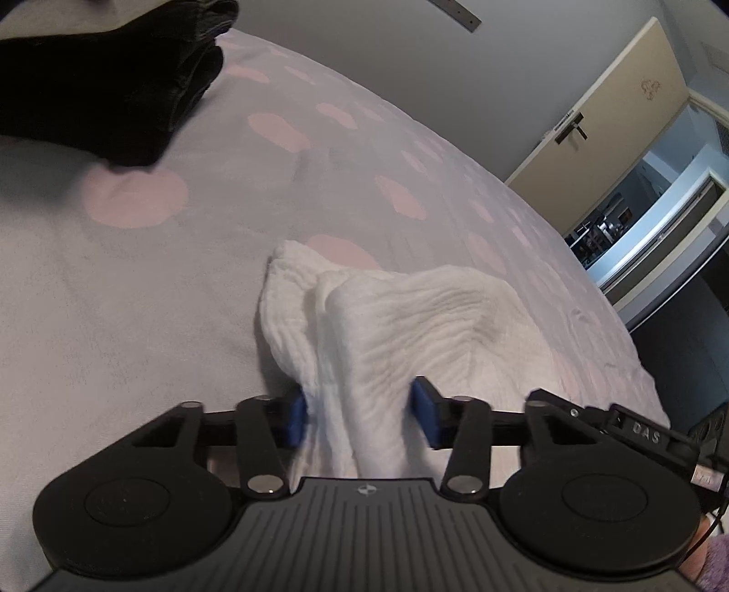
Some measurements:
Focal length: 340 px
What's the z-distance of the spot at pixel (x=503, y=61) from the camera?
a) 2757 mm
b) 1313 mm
b)
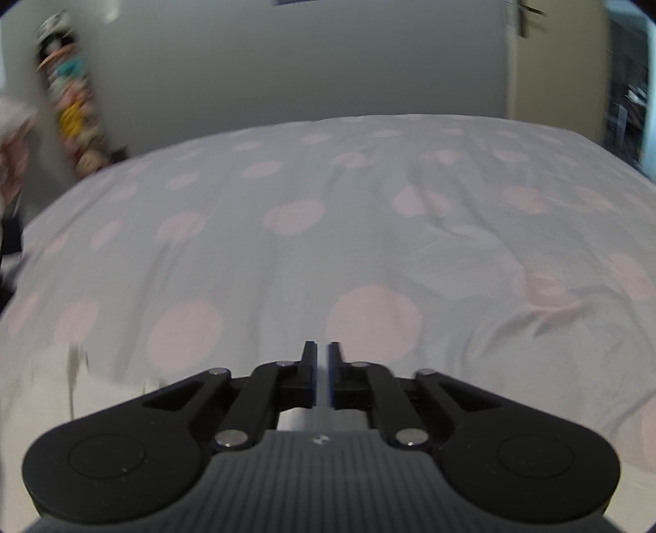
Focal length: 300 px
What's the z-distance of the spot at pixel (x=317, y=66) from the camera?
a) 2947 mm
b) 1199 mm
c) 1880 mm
b)
